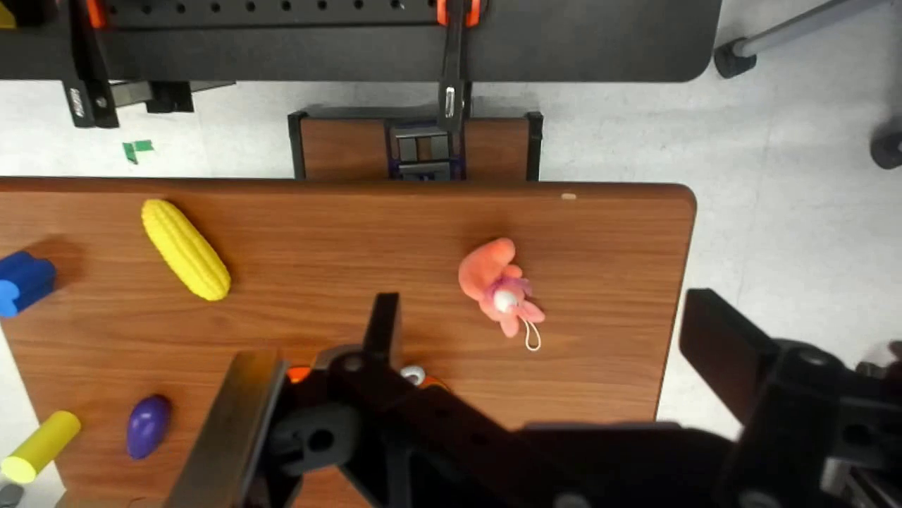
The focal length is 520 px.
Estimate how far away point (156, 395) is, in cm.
50.7
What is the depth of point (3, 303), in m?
0.421
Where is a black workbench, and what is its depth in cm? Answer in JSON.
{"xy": [599, 42], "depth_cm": 35.2}
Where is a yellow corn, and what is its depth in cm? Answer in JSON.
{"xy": [185, 248], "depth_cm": 41.7}
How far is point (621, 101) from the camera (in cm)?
109.8
